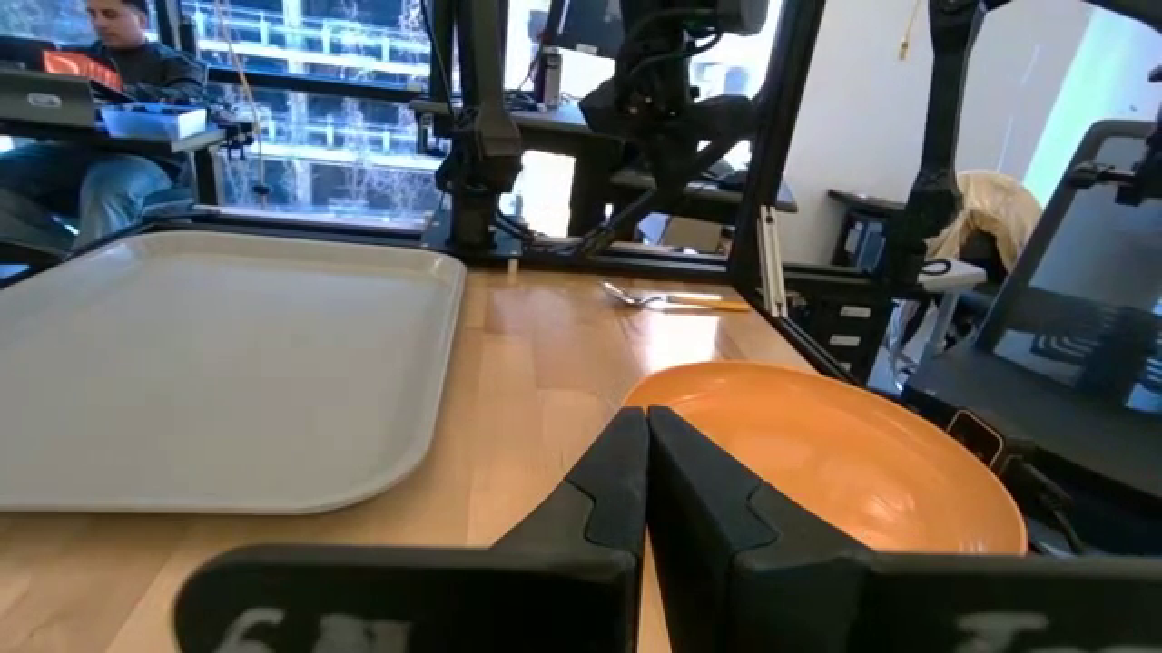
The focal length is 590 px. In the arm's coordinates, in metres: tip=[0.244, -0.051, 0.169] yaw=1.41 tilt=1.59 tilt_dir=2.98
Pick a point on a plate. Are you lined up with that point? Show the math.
Plate: at (819, 452)
Spot straight below the gripper: below the image
Gap right in the image ≈ 0.179 m
Gap up in the image ≈ 0.275 m
Image right, in the arm's axes = (cos(yaw), sin(yaw)) = (cos(1.41), sin(1.41)) = (0.160, 0.987)
Image up, in the arm's axes = (-sin(yaw), cos(yaw)) = (-0.987, 0.160)
Move = gap right * image right + gap up * image up = 0.179 * (0.160, 0.987) + 0.275 * (-0.987, 0.160) = (-0.243, 0.221) m
Goal = tip + move = (0.244, -0.051) + (-0.243, 0.221) = (0.001, 0.170) m
Length of the move = sqrt((-0.243)^2 + 0.221^2) = 0.328 m
Lined up (within 0.02 m)? 0.328 >= 0.02, so no
